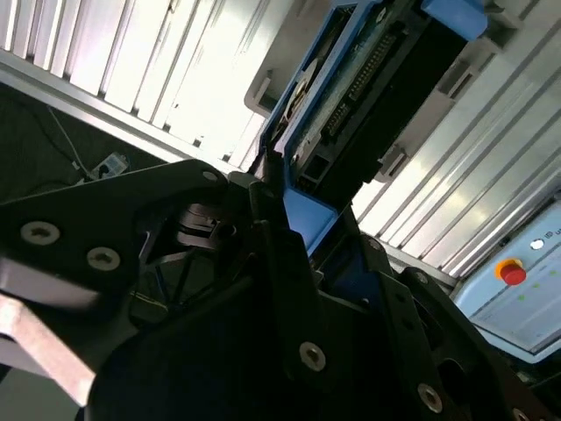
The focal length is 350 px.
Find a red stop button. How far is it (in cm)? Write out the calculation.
Pixel: (513, 274)
Opposite edges: (505, 266), (521, 282)
Span in the image = √((521 - 505)² + (282 - 266)²) = 23 px
Real span ≈ 3.0 cm
Distance from the camera = focal length × real span / span in the image = 350 × 3.0 / 23 = 45.7 cm
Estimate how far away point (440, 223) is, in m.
0.485
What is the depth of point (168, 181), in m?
0.096
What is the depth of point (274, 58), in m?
0.374
